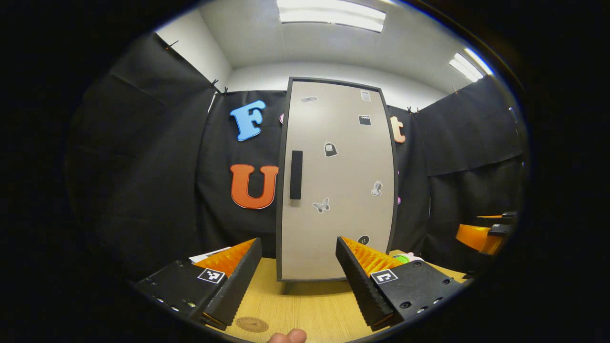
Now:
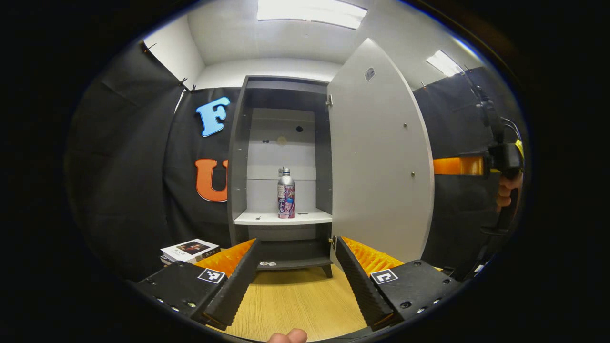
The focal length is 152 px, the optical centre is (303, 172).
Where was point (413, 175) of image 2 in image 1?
moved
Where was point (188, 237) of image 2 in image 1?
[219, 244]
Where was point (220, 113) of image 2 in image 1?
[256, 116]
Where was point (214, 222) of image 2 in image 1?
[249, 230]
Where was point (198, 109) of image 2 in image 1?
[232, 112]
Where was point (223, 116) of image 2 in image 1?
[259, 120]
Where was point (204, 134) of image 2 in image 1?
[239, 138]
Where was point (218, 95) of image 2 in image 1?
[253, 98]
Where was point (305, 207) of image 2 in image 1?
hidden
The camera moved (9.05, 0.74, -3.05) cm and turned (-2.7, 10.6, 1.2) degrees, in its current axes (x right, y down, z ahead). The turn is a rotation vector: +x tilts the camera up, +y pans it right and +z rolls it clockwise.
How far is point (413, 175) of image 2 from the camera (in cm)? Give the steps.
Same point in image 1: it moved, so can't triangulate
Depth ≈ 20.9 cm
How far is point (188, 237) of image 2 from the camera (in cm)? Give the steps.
Same point in image 1: (219, 244)
Lens distortion: too large to triangulate
Depth ≈ 69.2 cm
